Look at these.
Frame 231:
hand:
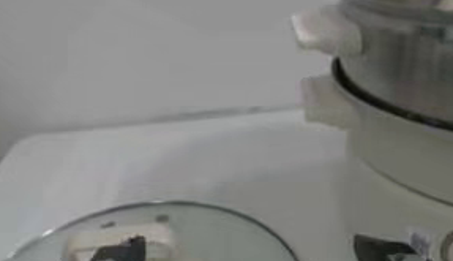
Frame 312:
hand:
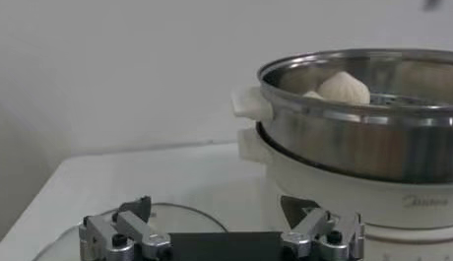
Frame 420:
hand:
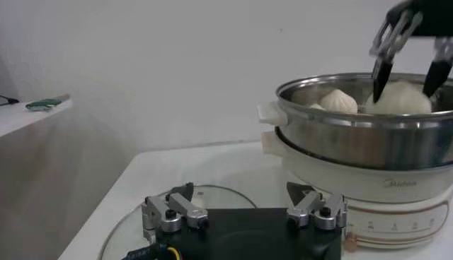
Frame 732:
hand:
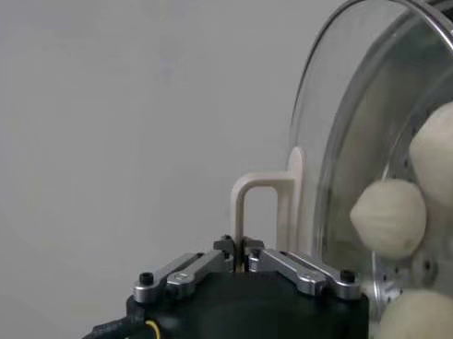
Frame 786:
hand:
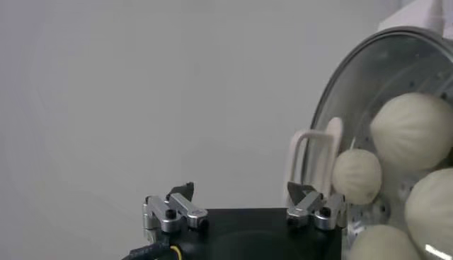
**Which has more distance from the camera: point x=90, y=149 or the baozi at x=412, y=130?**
Point x=90, y=149.

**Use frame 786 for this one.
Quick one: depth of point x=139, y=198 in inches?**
~22.7 in.

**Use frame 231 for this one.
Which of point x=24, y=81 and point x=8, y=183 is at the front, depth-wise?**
Point x=8, y=183.

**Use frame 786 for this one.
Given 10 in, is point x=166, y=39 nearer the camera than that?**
No.

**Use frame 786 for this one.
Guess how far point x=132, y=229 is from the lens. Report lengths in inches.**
~22.7 in.

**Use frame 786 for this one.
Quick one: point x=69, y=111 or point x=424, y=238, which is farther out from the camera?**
Point x=69, y=111.

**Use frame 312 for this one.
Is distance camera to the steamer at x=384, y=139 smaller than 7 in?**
No.

